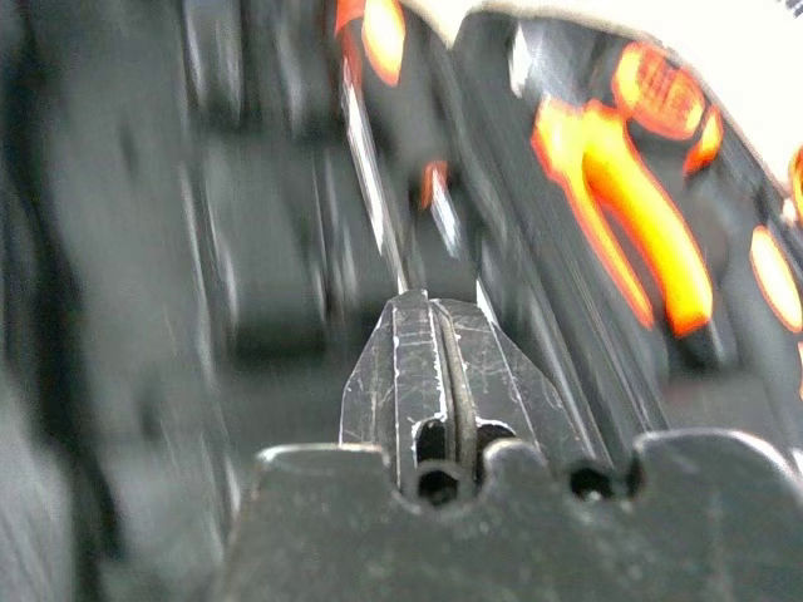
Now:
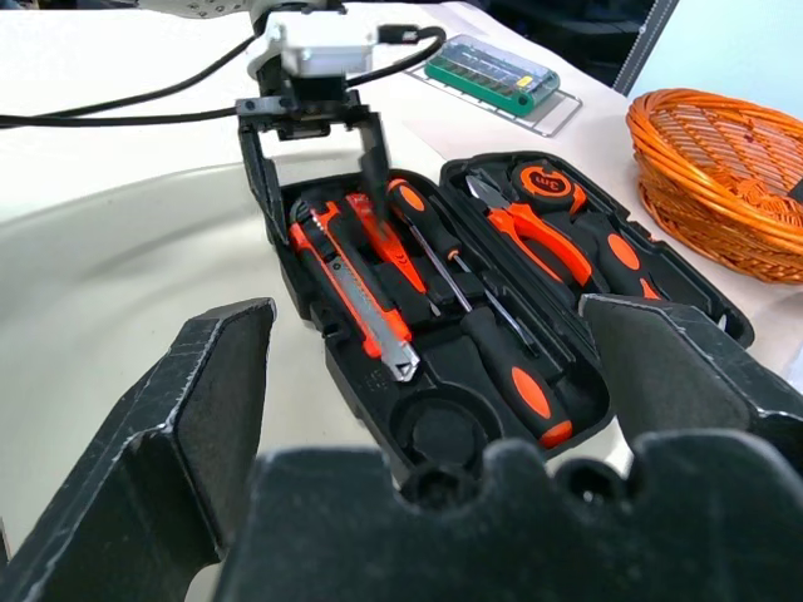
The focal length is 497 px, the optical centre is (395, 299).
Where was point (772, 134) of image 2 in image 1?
out of view
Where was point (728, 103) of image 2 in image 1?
out of view
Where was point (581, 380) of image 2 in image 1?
out of view
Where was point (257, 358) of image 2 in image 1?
on the gripper
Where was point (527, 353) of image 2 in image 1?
hidden
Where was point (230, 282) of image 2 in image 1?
out of view
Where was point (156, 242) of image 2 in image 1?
out of view
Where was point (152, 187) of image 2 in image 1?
out of view
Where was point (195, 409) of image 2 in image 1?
on the gripper
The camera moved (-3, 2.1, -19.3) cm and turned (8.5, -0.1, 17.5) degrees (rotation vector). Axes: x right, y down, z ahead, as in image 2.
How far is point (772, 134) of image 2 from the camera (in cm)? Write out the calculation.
Match in image 1: out of view, so can't triangulate
Estimated depth ≈ 48.0 cm
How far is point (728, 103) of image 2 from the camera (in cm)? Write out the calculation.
Match in image 1: out of view, so can't triangulate
Estimated depth ≈ 48.4 cm
